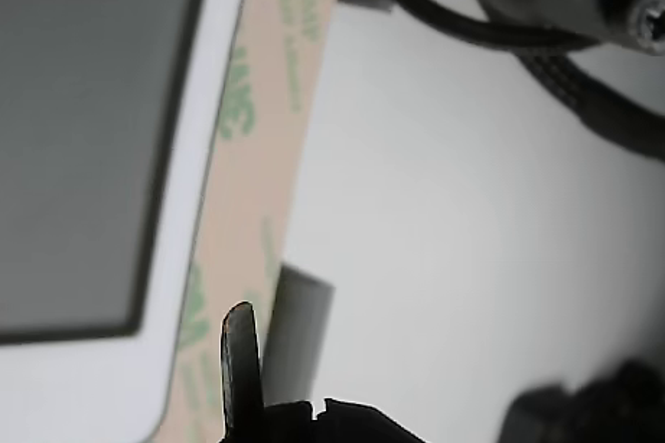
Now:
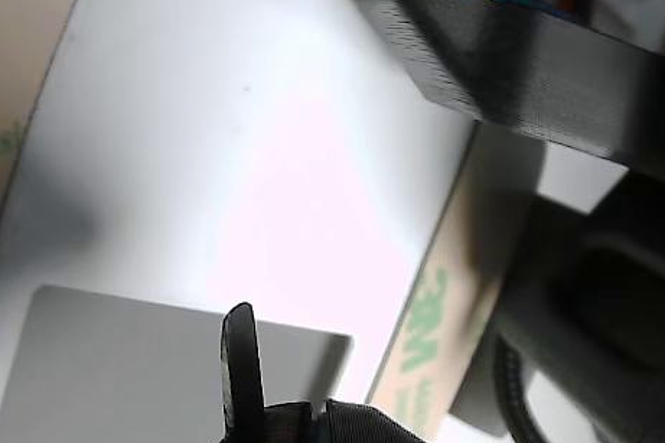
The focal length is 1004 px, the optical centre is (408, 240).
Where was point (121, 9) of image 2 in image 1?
out of view
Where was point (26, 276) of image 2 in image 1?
out of view
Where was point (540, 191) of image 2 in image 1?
out of view
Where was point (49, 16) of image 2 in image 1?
out of view
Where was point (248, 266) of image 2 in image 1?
out of view
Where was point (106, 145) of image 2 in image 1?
out of view
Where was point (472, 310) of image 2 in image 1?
out of view
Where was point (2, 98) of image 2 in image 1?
out of view
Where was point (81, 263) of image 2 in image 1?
out of view
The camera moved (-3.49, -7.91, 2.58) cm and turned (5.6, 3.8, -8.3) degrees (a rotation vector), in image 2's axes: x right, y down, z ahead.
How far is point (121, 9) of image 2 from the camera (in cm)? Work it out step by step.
Same point in image 1: out of view, so can't triangulate
Depth by eye ≈ 13.0 cm
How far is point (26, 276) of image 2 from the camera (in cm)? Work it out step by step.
Same point in image 1: out of view, so can't triangulate
Depth by eye ≈ 13.3 cm
